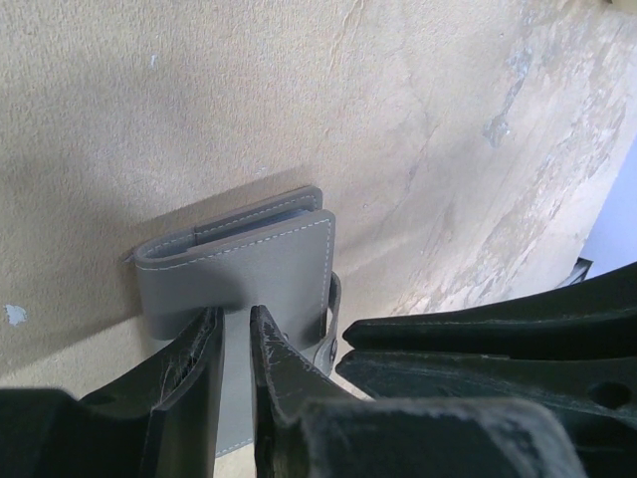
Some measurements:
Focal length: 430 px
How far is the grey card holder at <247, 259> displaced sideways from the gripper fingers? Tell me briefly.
Should be 0.4 cm to the right.

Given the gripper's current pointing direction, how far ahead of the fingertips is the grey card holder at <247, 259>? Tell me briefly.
Looks like 1.3 cm.

